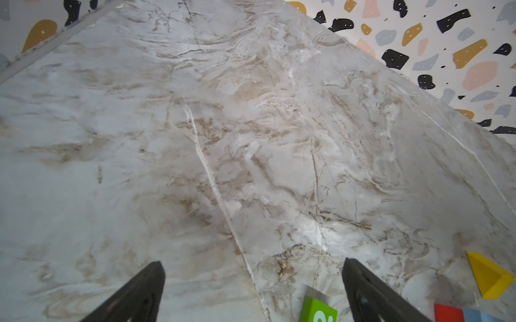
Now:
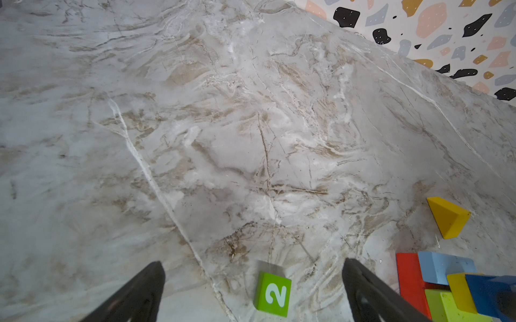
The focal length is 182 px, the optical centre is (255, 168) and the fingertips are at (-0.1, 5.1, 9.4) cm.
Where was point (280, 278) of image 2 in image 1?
[327, 307]
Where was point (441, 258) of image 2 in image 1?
[489, 320]
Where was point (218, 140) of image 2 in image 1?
[274, 158]
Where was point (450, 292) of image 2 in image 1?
out of view
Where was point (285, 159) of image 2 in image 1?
[333, 188]
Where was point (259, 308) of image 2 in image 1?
out of view
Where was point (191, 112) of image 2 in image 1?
[252, 127]
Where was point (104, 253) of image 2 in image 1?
[169, 249]
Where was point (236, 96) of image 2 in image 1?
[292, 119]
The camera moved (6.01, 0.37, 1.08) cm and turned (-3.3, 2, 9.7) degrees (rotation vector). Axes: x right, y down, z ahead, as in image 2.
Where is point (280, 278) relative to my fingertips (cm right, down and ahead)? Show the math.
In image 1: (327, 307)
Lens distortion: small
Corrected for the turn = (327, 307) rotated by (3.3, -2, -9.7) degrees = (337, 277)
Parallax in x = 337 − 280 = 57 px
Pixels from centre = 337 − 255 = 82 px
Depth = (focal length × move right − pixels from centre × move ahead) ÷ parallax = (182 × 6.01 − 82 × 1.08) ÷ 57 = (1093.82 − 88.56) ÷ 57 = 1005.26 ÷ 57 = 17.6 cm
Right of the camera ≈ 2.4 cm
Down from the camera ≈ 10.0 cm
Offset = (right, down, depth) − fingertips = (2.4, 10.0, 17.6) − (-0.1, 5.1, 9.4) = (2.5, 4.9, 8.2) cm
If I closed now, would that point be between the fingertips? no
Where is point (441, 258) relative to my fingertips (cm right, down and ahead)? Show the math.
In image 1: (489, 320)
Lens distortion: small
Corrected for the turn = (489, 320) rotated by (3.3, -2, -9.7) degrees = (484, 260)
Parallax in x = 484 − 441 = 43 px
Pixels from centre = 484 − 255 = 229 px
Depth = (focal length × move right − pixels from centre × move ahead) ÷ parallax = (182 × 6.01 − 229 × 1.08) ÷ 43 = (1093.82 − 247.32) ÷ 43 = 846.5 ÷ 43 = 19.7 cm
Right of the camera ≈ 20.2 cm
Down from the camera ≈ 9.0 cm
Offset = (right, down, depth) − fingertips = (20.2, 9.0, 19.7) − (-0.1, 5.1, 9.4) = (20.3, 3.9, 10.3) cm
If I closed now, would that point be between the fingertips? no
